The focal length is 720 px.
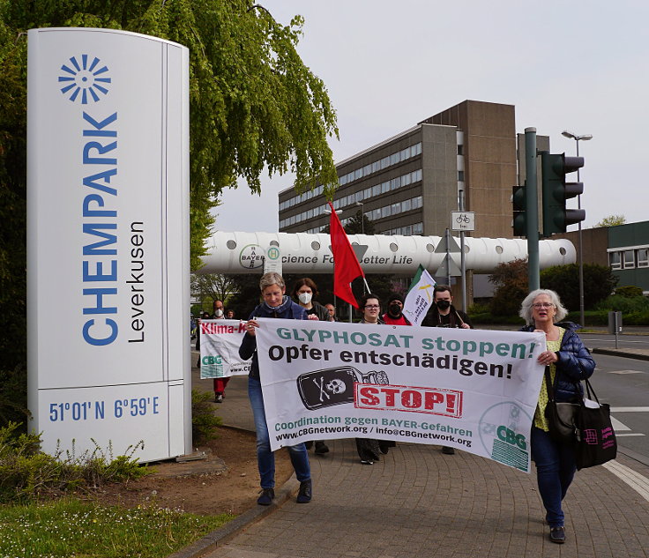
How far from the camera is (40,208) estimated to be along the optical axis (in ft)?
21.4

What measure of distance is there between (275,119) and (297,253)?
29.8 metres

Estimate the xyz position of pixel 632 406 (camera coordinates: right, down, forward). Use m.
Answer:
(5.20, 2.16, 12.16)

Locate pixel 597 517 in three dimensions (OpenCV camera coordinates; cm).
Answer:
(208, 182, 550)

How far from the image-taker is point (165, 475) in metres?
6.57

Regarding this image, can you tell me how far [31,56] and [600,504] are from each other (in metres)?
6.37

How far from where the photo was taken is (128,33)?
6.94 m

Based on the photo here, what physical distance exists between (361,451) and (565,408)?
2.99 meters

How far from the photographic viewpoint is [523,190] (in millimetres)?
8852

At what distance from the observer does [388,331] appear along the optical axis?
5828mm

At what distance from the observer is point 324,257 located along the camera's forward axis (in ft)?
136

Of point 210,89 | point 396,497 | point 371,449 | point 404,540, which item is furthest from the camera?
point 210,89

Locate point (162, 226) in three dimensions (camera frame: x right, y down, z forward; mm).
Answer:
(-1559, -501, 6945)

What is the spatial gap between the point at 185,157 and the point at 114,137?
76 cm

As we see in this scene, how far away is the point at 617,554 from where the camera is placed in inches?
183

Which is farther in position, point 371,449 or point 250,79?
point 250,79

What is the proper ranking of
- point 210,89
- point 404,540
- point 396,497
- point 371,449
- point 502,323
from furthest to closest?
point 502,323, point 210,89, point 371,449, point 396,497, point 404,540

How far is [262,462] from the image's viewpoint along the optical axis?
19.0 feet

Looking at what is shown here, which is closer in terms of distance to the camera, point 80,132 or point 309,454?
point 80,132

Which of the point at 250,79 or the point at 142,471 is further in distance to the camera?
the point at 250,79

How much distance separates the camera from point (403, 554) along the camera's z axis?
15.2 ft

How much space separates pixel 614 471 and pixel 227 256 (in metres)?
33.1

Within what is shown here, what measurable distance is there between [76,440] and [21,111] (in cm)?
408
